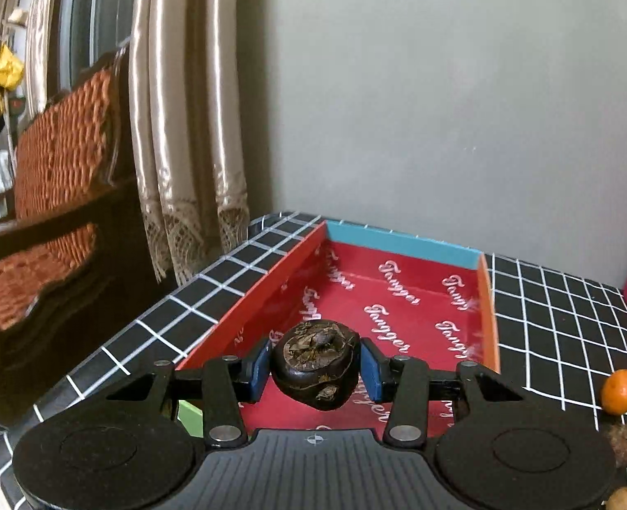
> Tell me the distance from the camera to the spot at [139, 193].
Close to 19.1 inches.
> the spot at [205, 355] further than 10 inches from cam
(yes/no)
No
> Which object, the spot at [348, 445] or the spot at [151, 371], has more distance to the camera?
The spot at [151, 371] is the farther one.
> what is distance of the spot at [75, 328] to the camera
It's about 18.7 inches away.
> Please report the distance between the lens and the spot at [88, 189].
It's roughly 20.9 inches from the lens.
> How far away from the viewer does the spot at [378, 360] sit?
It's about 4.1 inches away.
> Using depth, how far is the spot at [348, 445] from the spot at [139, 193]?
I get 22.0 inches.
